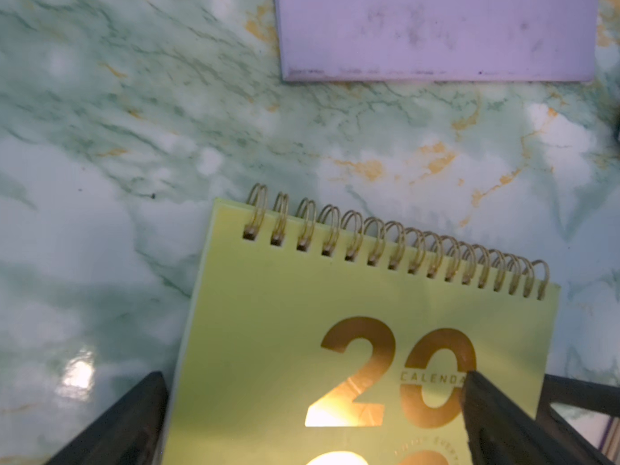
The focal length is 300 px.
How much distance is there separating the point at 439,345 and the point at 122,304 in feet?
0.387

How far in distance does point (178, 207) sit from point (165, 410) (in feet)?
0.204

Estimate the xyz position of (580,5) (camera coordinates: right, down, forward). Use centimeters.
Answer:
(12.4, -9.8, 13.4)

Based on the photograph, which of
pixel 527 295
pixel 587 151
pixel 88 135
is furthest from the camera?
pixel 587 151

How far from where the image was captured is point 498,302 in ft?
0.419

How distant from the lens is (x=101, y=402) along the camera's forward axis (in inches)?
4.08

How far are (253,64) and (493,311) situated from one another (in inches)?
5.17

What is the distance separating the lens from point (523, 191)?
0.143 meters

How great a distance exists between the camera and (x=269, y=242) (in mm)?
97

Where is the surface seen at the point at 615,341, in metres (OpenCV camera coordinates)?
(0.177, 0.060, 0.178)

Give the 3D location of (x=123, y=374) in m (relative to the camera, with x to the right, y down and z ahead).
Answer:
(-0.063, 0.045, 0.104)

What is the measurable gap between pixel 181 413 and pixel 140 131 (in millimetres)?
85

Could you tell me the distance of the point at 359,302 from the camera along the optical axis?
0.360ft

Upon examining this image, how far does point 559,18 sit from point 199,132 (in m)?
0.164

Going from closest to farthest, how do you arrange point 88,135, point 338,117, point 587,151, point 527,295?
point 88,135
point 338,117
point 527,295
point 587,151

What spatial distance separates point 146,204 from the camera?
0.099 m

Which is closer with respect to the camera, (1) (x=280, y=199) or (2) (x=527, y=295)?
(1) (x=280, y=199)

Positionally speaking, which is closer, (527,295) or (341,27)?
(341,27)

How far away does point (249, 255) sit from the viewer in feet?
0.317

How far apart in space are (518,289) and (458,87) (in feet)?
0.277

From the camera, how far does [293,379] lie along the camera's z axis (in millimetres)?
107

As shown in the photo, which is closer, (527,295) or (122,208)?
(122,208)

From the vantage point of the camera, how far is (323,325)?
0.107m
